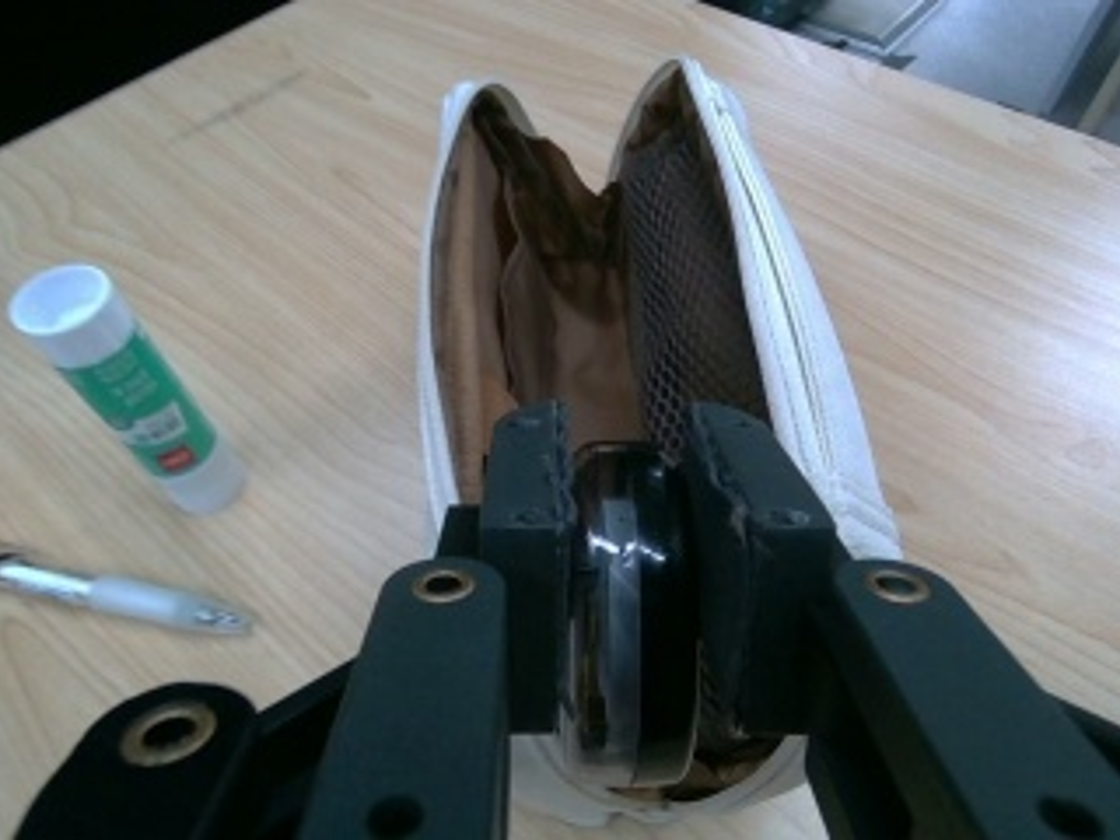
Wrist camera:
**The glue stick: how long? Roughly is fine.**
96 mm

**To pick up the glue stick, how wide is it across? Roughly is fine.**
23 mm

